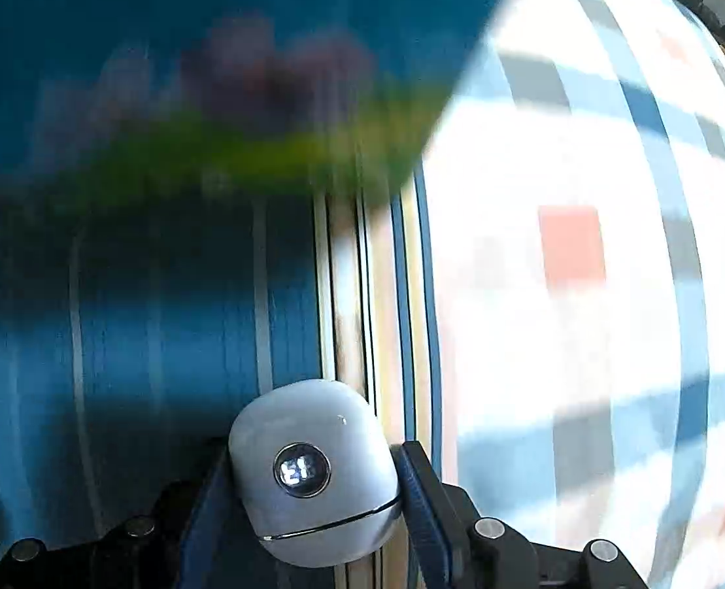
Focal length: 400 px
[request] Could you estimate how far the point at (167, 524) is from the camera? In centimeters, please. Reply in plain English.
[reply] In this image, the depth of the point at (167, 524) is roughly 6.2 cm.
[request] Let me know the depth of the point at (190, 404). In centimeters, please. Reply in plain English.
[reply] Looking through the camera, the point at (190, 404) is about 10.0 cm away.
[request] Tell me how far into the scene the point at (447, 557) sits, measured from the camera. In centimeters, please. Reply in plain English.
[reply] The range from the camera to the point at (447, 557) is 6.1 cm.
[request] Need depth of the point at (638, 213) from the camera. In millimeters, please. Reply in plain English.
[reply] In camera coordinates, the point at (638, 213) has a depth of 127 mm.
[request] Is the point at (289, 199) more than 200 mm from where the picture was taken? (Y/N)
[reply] N
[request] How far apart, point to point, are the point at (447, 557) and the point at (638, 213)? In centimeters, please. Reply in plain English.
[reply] A straight line from the point at (447, 557) to the point at (638, 213) would be 13.8 cm long.
